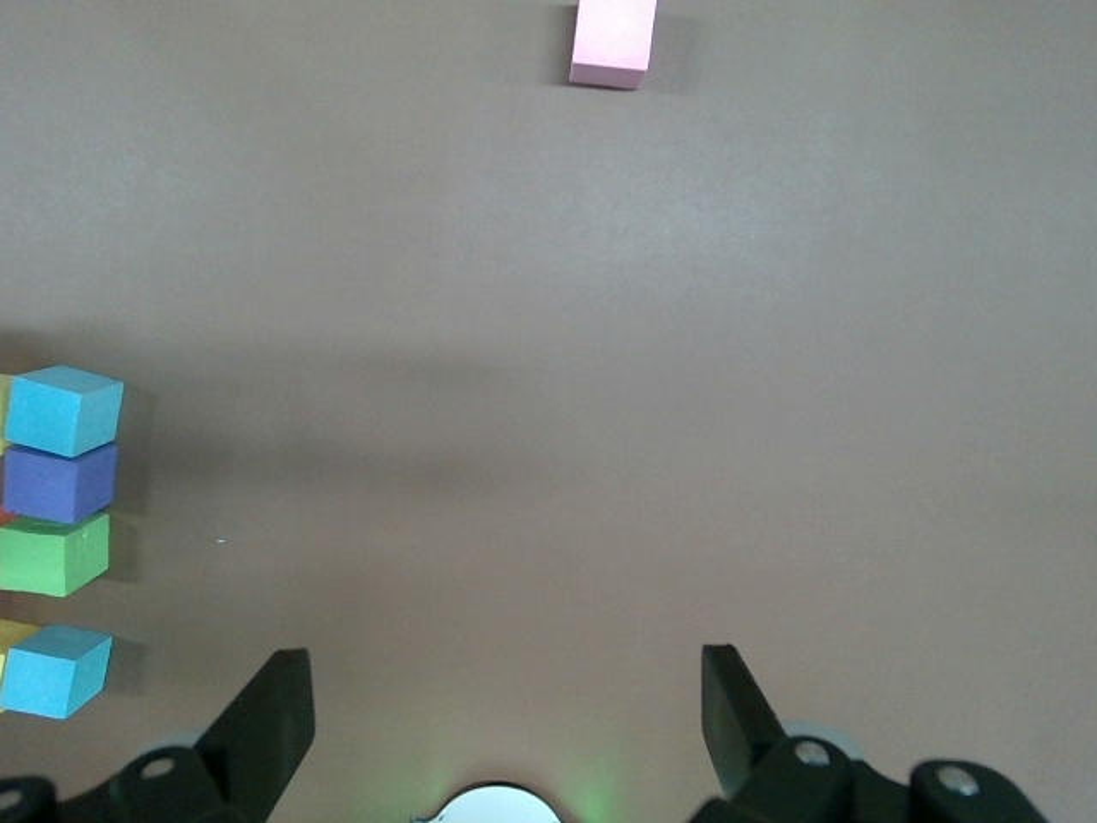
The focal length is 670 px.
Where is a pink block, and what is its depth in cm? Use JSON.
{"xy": [611, 55], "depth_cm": 50.8}
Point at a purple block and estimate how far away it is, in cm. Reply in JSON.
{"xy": [47, 487], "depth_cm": 57.9}
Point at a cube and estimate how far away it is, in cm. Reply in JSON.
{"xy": [62, 407], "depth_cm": 56.2}
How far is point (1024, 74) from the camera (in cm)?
56.5
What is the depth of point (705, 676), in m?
0.153
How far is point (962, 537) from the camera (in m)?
0.658
